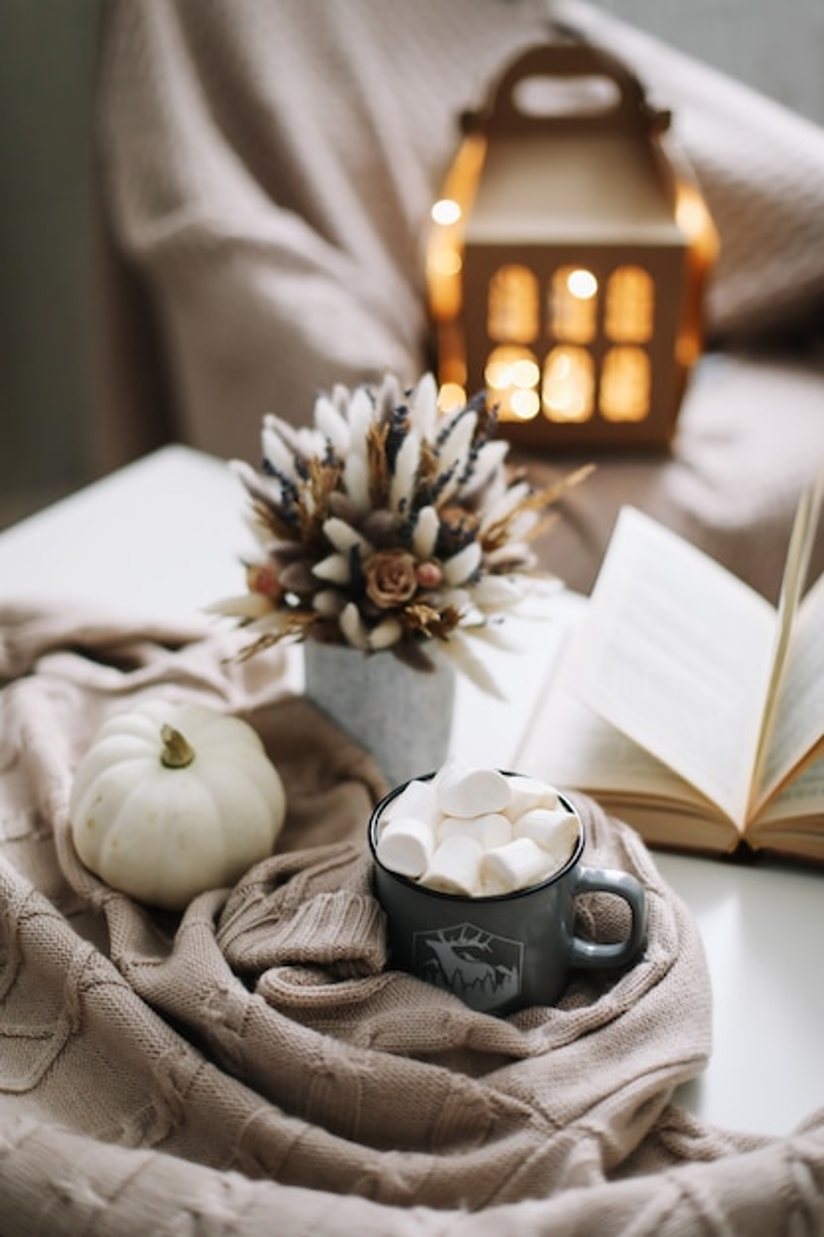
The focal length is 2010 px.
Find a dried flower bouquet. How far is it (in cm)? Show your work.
Pixel: (390, 528)
Endpoints: (212, 607), (583, 473)
Size in pixels = √((583 - 212)² + (607 - 473)²) = 394 px
Actual size ≈ 17.8 cm
Distance from the camera = focal length × actual size / size in pixels = 2010 × 17.8 / 394 = 90.8 cm
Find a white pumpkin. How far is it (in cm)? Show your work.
Pixel: (174, 803)
Endpoints: (72, 832), (277, 773)
Size in pixels = √((277 - 72)² + (832 - 773)²) = 213 px
Actual size ≈ 9.4 cm
Distance from the camera = focal length × actual size / size in pixels = 2010 × 9.4 / 213 = 88.7 cm
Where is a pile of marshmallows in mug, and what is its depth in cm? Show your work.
Pixel: (477, 830)
Endpoints: (378, 832), (579, 830)
Size in pixels = √((579 - 378)² + (832 - 830)²) = 201 px
Actual size ≈ 8.1 cm
Distance from the camera = focal length × actual size / size in pixels = 2010 × 8.1 / 201 = 81.0 cm
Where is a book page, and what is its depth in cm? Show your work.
Pixel: (678, 659)
Endpoints: (623, 512), (741, 824)
Size in pixels = √((741 - 623)² + (824 - 512)²) = 334 px
Actual size ≈ 16.8 cm
Distance from the camera = focal length × actual size / size in pixels = 2010 × 16.8 / 334 = 101.1 cm
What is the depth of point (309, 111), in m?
1.655
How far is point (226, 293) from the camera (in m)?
1.537
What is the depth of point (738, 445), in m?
1.457
